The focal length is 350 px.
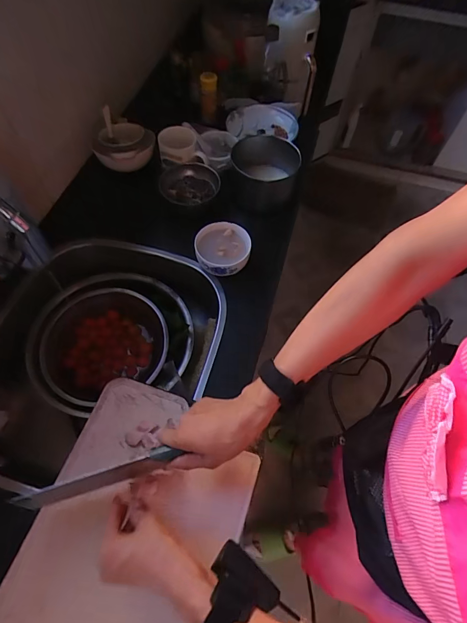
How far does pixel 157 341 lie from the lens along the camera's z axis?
706mm

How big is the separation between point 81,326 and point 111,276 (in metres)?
0.118

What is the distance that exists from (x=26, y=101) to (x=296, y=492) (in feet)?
4.294

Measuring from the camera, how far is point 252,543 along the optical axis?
111.1cm

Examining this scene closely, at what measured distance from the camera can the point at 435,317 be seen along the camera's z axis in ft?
1.743

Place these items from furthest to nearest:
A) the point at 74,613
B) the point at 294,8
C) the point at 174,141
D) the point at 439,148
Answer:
the point at 439,148
the point at 294,8
the point at 174,141
the point at 74,613

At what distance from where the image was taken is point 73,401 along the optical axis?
609mm

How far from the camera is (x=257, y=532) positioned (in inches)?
44.40

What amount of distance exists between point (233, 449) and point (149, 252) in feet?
1.425

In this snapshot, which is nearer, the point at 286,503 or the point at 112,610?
the point at 112,610

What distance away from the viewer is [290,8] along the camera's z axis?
35.66 inches

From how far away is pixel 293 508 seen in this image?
1.178m

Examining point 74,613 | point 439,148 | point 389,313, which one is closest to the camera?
point 389,313

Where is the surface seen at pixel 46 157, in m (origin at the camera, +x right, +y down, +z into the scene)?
(-0.354, -0.291, 0.664)

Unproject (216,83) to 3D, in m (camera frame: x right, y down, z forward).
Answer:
(-0.039, -0.526, 0.811)

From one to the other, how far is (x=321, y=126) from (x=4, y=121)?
177.6cm

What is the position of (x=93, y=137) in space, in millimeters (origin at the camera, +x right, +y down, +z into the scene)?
(-287, -356, 720)

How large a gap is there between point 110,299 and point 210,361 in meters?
0.270

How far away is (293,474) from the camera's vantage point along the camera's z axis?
4.078 feet

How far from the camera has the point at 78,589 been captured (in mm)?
438

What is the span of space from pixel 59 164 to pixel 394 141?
2.028m

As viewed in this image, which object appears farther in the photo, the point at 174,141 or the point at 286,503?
the point at 286,503

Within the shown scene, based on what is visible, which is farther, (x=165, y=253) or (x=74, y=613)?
(x=165, y=253)
